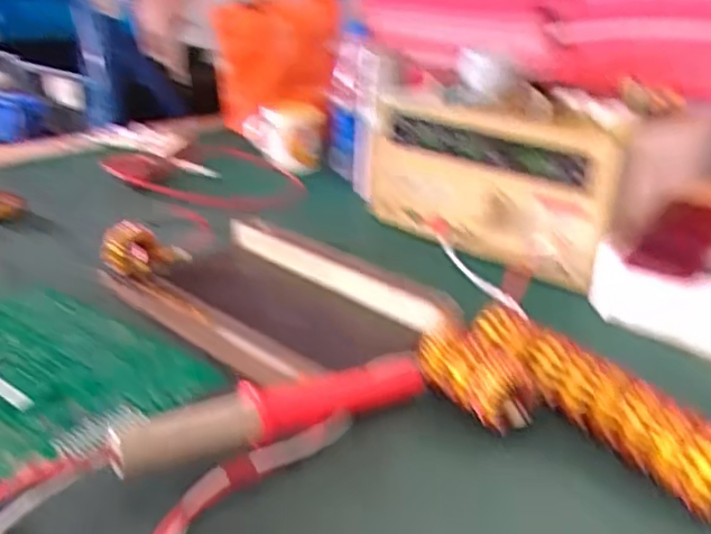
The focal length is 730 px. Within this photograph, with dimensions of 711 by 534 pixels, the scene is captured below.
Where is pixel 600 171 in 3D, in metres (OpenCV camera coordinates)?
(0.245, -0.096, 0.733)

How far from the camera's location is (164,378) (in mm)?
589

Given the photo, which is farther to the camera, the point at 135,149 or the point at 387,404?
the point at 135,149

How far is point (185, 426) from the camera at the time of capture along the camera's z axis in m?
0.476

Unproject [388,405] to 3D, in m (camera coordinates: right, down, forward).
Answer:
(0.026, 0.108, 0.569)

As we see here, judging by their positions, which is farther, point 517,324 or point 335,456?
point 517,324

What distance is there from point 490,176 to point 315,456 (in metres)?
0.421

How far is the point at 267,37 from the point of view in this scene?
1.163 metres

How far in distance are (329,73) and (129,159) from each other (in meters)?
0.325

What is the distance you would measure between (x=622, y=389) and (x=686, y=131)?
15.03 inches

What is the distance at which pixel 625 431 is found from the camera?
0.507 meters

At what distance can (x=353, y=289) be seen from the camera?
2.388ft

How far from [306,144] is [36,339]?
553 millimetres

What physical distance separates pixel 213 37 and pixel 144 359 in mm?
831

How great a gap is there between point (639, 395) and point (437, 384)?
148 millimetres

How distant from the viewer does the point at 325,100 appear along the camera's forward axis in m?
1.136

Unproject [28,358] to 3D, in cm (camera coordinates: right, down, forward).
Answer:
(-26.9, 7.5, 60.4)

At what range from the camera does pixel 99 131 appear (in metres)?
1.183

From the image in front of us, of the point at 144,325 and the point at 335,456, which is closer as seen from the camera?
the point at 335,456

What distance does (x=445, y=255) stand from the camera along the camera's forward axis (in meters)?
0.840

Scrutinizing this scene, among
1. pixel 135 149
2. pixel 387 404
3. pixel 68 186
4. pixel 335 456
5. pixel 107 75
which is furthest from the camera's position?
pixel 107 75

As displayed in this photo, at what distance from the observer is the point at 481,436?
53.9cm

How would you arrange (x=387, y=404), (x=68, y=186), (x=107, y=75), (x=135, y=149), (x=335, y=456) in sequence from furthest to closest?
(x=107, y=75) → (x=135, y=149) → (x=68, y=186) → (x=387, y=404) → (x=335, y=456)
